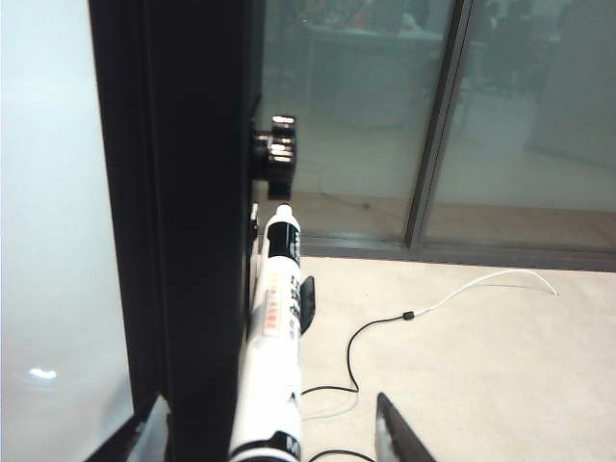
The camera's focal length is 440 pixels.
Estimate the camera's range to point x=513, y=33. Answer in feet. 4.8 feet
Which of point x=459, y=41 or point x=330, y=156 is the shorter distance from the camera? point x=459, y=41
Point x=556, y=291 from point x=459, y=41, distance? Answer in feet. 3.5 feet
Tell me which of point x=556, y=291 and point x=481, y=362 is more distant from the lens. point x=556, y=291
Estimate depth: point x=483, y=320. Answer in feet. 5.2 feet
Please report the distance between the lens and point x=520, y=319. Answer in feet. 5.3 feet
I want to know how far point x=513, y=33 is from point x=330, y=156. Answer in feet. 2.4 feet
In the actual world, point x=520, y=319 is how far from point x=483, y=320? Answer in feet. 0.5 feet
